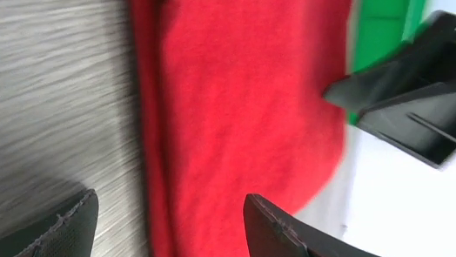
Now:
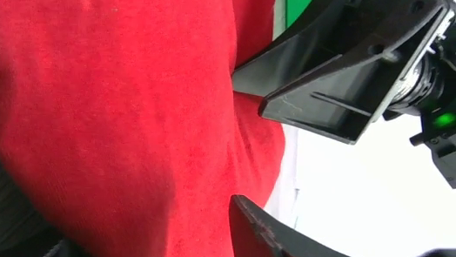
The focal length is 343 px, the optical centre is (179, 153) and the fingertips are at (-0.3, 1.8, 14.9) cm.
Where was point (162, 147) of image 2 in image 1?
[243, 100]
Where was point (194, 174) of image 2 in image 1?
[260, 132]
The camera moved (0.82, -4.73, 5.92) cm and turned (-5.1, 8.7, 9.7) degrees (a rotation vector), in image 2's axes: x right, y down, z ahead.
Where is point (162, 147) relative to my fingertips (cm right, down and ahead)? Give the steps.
Same point in image 1: (243, 100)
Lens distortion: small
With the camera's turn undone = (243, 100) rotated by (5.1, -8.7, -9.7) degrees = (179, 64)
Parallax in y = 64 − 147 = -83 px
Pixels from centre = 64 − 153 = -89 px
Depth = (focal length × move down − pixels from centre × move ahead) ÷ parallax = (343 × (-4.73) − (-89) × 5.92) ÷ (-83) = (-1622.39 − (-526.88)) ÷ (-83) = -1095.51 ÷ (-83) = 13.2 cm
Right of the camera = (x − centre x) × depth ÷ focal length = (162 − 179) × 13.2 ÷ 343 = -0.7 cm
Down from the camera = (y − centre y) × depth ÷ focal length = (147 − 153) × 13.2 ÷ 343 = -0.2 cm
Offset = (right, down, depth) − fingertips = (-0.7, -0.2, 13.2) − (-0.3, 1.8, 14.9) = (-0.4, -2.0, -1.7) cm
Would the fingertips close on that exact spot? no
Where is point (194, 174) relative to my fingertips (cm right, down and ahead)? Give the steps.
Same point in image 1: (260, 132)
Lens distortion: small
With the camera's turn undone = (260, 132) rotated by (5.1, -8.7, -9.7) degrees = (200, 93)
Parallax in y = 93 − 174 = -81 px
Pixels from centre = 93 − 153 = -60 px
Depth = (focal length × move down − pixels from centre × move ahead) ÷ parallax = (343 × (-4.73) − (-60) × 5.92) ÷ (-81) = (-1622.39 − (-355.2)) ÷ (-81) = -1267.19 ÷ (-81) = 15.6 cm
Right of the camera = (x − centre x) × depth ÷ focal length = (194 − 179) × 15.6 ÷ 343 = 0.7 cm
Down from the camera = (y − centre y) × depth ÷ focal length = (174 − 153) × 15.6 ÷ 343 = 1.0 cm
Offset = (right, down, depth) − fingertips = (0.7, 1.0, 15.6) − (-0.3, 1.8, 14.9) = (1.0, -0.8, 0.7) cm
Would the fingertips close on that exact spot? maybe
